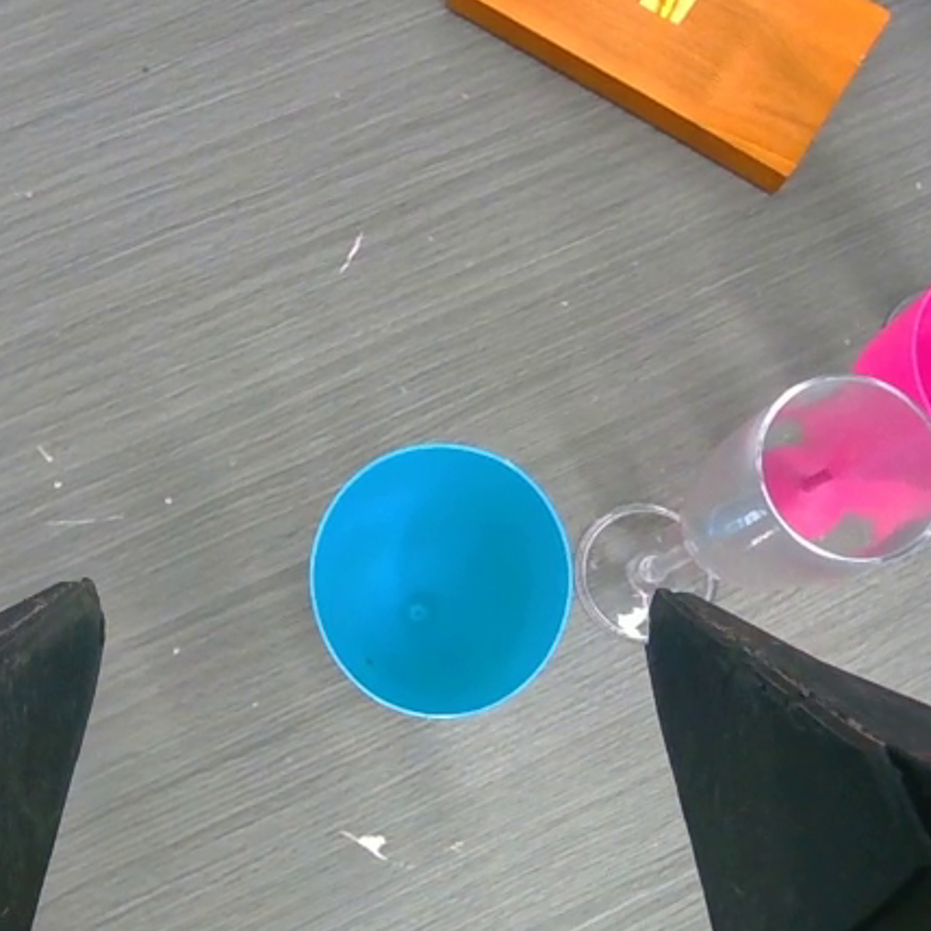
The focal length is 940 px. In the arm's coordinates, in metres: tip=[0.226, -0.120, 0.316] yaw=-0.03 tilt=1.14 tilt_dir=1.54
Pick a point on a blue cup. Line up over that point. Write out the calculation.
Blue cup: pixel (443, 556)
Where the gripper would land: (375, 702)
Offset right in the image ≈ 0.028 m
Offset up in the image ≈ 0.055 m
Image right, in the arm's axes = (cos(yaw), sin(yaw)) = (cos(-0.03), sin(-0.03)) = (1.000, -0.030)
Image up, in the arm's axes = (-sin(yaw), cos(yaw)) = (0.030, 1.000)
Move = offset right · image right + offset up · image up = 0.028 · (1.000, -0.030) + 0.055 · (0.030, 1.000) = (0.030, 0.054) m
Goal = tip + move = (0.226, -0.120) + (0.030, 0.054) = (0.256, -0.066) m
Distance to move = √(0.030² + 0.054²) = 0.062 m
Lined up already (within 0.02 m)? 0.062 ≥ 0.02, so no
